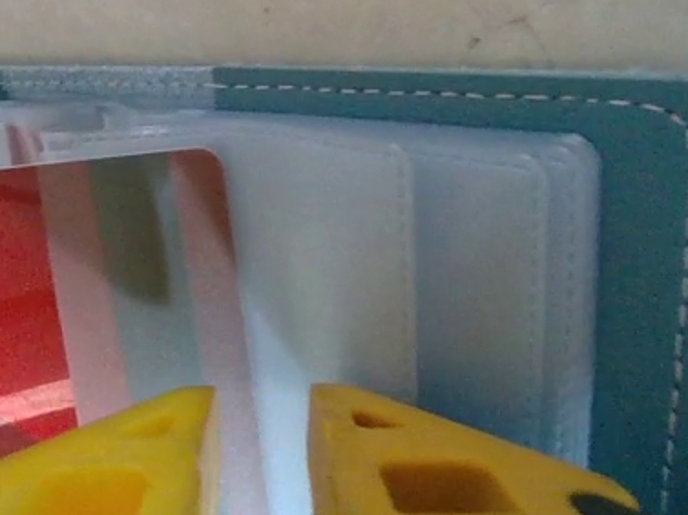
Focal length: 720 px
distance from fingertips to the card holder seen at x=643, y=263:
50 millimeters.
